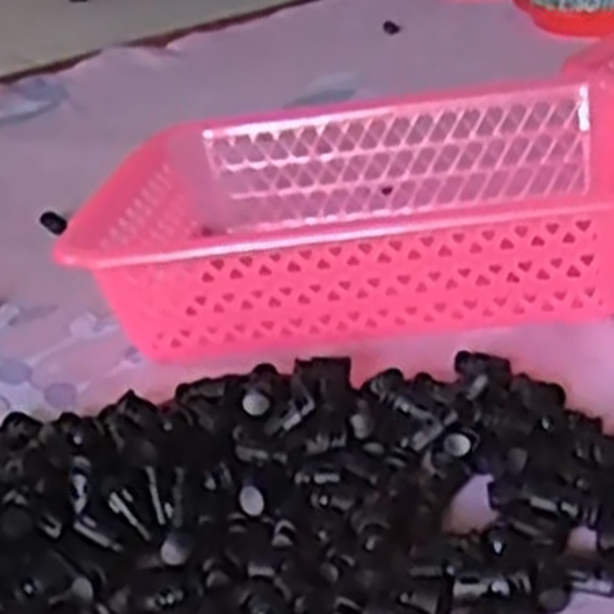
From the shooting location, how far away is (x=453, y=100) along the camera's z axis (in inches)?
26.88

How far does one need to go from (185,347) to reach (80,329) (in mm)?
91

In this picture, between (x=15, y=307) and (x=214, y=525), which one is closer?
(x=214, y=525)

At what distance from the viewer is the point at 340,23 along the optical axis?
3.974 ft

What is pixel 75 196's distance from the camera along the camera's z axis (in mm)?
832

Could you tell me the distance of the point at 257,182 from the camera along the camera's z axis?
718 millimetres

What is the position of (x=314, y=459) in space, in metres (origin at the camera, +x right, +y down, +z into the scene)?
(0.003, 0.064, 0.487)

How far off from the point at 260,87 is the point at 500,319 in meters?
0.559

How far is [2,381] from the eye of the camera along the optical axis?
1.995ft

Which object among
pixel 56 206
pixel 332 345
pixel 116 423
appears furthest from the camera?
pixel 56 206

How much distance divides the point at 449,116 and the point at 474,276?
177 mm

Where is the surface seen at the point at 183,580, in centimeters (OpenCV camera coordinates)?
(-4.5, 10.1, 43.4)

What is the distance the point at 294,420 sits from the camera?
498 mm

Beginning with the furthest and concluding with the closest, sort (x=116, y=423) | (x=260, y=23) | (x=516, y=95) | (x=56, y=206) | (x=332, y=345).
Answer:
(x=260, y=23)
(x=56, y=206)
(x=516, y=95)
(x=332, y=345)
(x=116, y=423)

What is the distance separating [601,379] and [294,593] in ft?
0.626

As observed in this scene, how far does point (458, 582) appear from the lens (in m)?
0.411

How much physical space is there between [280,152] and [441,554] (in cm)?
35.4

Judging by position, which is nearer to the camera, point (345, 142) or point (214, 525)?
point (214, 525)

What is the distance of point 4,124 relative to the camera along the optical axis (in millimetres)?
1018

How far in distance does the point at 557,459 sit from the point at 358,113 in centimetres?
30.5

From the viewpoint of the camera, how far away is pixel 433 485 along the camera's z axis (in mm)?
468

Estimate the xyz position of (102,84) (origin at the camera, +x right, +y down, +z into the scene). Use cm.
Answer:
(-19.5, -21.3, 108.8)

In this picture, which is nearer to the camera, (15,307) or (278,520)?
(278,520)
